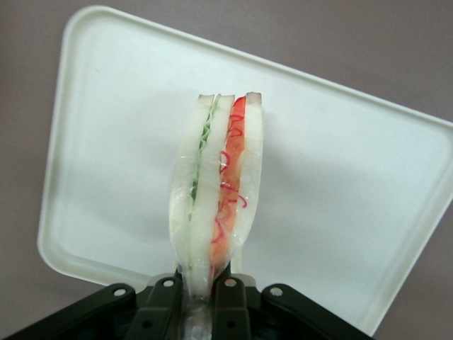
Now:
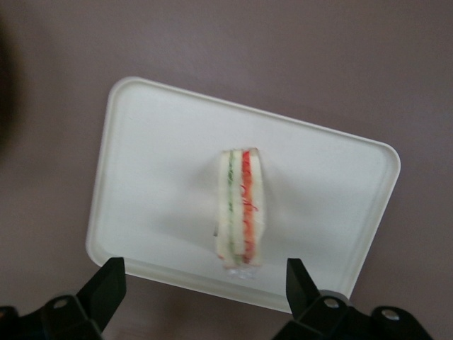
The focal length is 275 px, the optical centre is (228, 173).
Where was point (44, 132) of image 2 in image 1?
out of view
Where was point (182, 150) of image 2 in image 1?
[169, 119]
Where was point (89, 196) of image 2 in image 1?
[41, 177]
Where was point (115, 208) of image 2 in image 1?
[75, 195]
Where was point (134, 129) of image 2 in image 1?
[102, 85]
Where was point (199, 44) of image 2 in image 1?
out of view
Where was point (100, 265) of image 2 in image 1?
[56, 269]
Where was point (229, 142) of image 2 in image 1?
hidden
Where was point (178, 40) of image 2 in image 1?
out of view
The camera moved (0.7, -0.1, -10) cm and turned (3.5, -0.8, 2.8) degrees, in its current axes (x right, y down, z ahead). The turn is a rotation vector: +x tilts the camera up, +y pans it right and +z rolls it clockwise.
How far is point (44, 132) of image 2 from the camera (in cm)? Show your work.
Same point in image 1: out of view, so can't triangulate
Depth by eye ≈ 36.2 cm
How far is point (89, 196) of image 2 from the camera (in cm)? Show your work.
Same point in image 1: (41, 177)
Lens distortion: small
Corrected for the turn = (41, 177) rotated by (-3.5, 0.8, -2.8) degrees = (47, 203)
Shift in x = 47 - 89 = -42 px
Pixels from centre = 47 - 228 = -181 px
Depth = (focal length × move right - pixels from centre × move ahead) / shift = (275 × 0.7 - (-181) × (-10)) / (-42) = (192.5 - 1810) / (-42) = -1617.5 / (-42) = 38.5 cm
